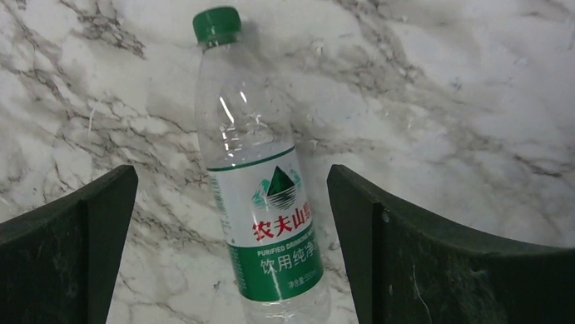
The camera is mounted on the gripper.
Side to side, the width of the green cap @ 215,22 is about 0.020 m.
Side to side, the width of the label @ 260,190 is about 0.058 m.
Looking at the bottle @ 245,132 and the green cap @ 215,22, what sits nearer the lens is the green cap.
Taking its longest dimension, the green cap @ 215,22 measures about 0.032 m.
